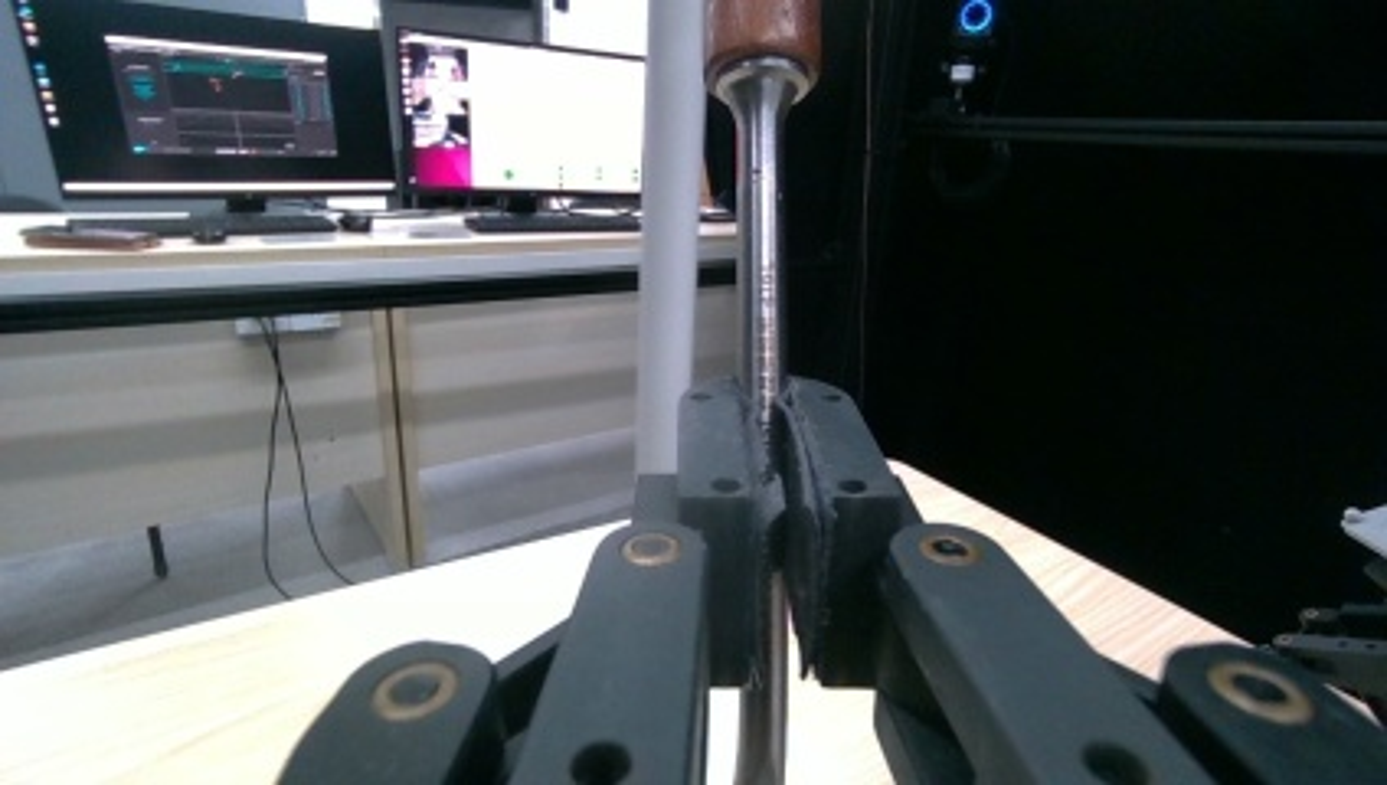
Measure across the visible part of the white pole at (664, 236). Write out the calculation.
True size ≈ 1.8 cm
Endpoints: (642, 236), (698, 238)
Size in pixels = √((698 − 642)² + (238 − 236)²) = 56 px
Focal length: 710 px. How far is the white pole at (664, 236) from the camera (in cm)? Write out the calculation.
Distance from the camera = focal length × true size ÷ size in pixels = 710 × 1.8 ÷ 56 = 22.8 cm
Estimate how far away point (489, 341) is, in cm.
153.1
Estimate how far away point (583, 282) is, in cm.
120.3
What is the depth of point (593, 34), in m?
3.507
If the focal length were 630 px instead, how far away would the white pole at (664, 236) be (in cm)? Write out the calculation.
Distance from the camera = focal length × true size ÷ size in pixels = 630 × 1.8 ÷ 56 = 20.2 cm
